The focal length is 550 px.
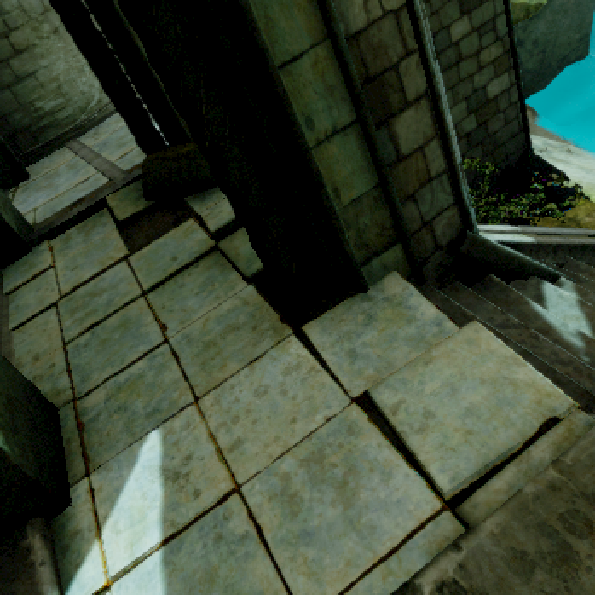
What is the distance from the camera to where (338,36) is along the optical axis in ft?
9.49

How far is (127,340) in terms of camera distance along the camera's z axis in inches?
178

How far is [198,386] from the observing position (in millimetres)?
3782

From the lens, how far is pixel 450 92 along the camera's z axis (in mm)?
8320

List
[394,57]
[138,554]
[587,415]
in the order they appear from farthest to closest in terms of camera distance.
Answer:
[394,57]
[138,554]
[587,415]

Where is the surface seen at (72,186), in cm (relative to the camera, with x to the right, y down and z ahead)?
(-339, -169, 810)

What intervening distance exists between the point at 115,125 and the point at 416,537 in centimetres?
923

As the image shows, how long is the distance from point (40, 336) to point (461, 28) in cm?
709

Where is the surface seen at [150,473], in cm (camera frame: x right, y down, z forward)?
(-88, 104, 336)

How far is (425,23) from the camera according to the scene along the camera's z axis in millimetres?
3389

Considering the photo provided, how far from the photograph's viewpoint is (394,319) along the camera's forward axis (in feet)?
11.7

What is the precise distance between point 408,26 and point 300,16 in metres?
0.75

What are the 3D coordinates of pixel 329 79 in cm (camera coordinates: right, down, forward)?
(18, -125, 302)

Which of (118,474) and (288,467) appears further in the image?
(118,474)

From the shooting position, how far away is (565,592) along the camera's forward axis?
2.14 metres

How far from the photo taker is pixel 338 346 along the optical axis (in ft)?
11.7

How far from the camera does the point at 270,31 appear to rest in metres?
2.75

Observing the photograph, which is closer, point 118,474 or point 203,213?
point 118,474

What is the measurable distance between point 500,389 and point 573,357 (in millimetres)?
951

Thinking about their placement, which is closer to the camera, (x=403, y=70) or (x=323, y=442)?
(x=323, y=442)

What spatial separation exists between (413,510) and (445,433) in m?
0.41

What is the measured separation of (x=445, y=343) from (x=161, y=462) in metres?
1.85

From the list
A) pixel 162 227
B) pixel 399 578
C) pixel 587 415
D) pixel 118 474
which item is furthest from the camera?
pixel 162 227
